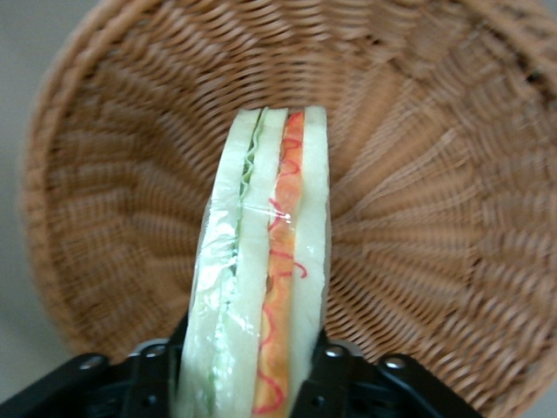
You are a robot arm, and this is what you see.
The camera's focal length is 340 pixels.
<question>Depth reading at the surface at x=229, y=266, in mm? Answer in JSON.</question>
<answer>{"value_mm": 129}</answer>
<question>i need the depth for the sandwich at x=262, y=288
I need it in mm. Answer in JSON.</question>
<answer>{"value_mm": 126}</answer>
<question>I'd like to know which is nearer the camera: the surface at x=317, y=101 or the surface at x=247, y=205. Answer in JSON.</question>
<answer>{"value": "surface at x=247, y=205"}</answer>
